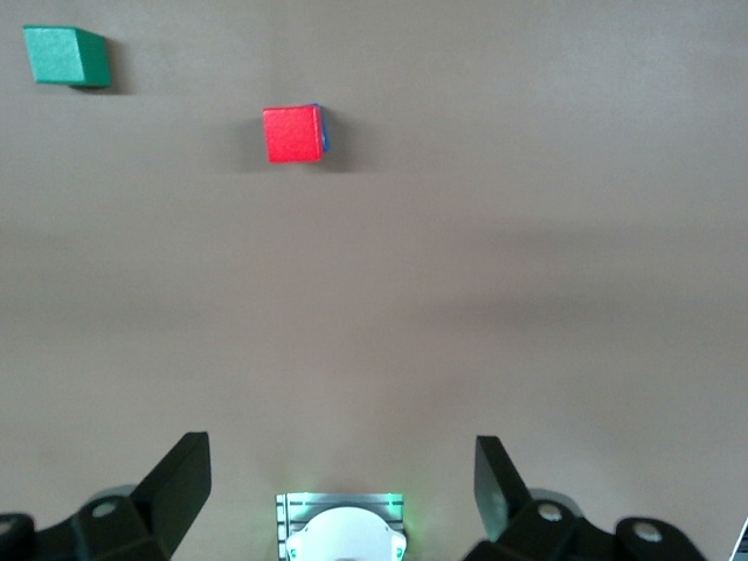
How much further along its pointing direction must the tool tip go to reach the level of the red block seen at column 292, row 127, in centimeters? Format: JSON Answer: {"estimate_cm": 27.9}
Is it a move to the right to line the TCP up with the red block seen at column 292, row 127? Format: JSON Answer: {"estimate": false}
